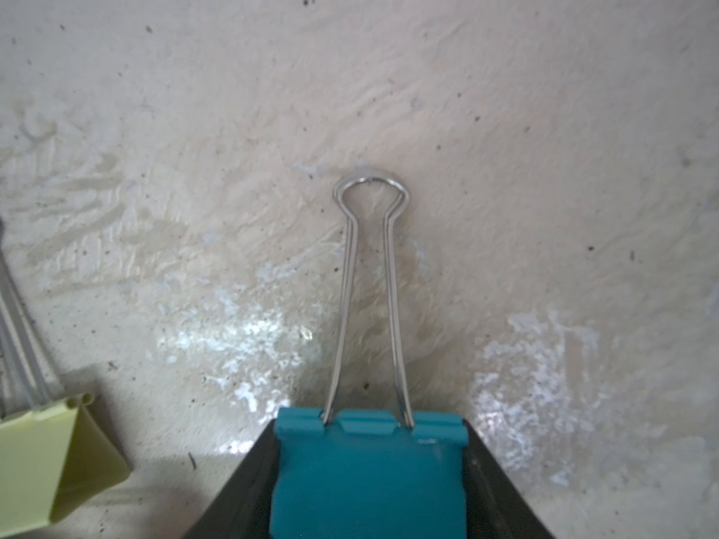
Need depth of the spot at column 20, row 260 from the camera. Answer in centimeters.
10.9 centimeters
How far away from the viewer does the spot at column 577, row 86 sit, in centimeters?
8.5 centimeters
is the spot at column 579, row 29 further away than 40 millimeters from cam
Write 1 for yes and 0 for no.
1
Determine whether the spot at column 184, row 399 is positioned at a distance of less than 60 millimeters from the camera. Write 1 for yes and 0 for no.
0
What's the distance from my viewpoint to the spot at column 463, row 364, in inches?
3.8 inches
